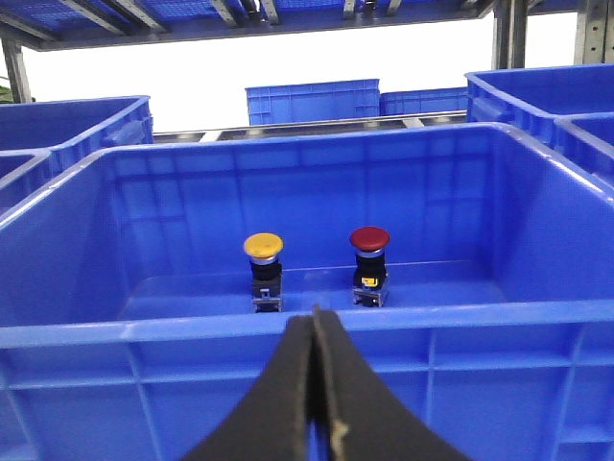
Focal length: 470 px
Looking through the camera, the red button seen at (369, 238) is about 18 in away.
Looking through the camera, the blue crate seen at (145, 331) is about 8 in away.
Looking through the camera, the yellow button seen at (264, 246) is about 18 in away.
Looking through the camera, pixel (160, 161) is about 20 in away.
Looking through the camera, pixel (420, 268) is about 21 in away.
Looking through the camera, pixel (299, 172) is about 20 in away.
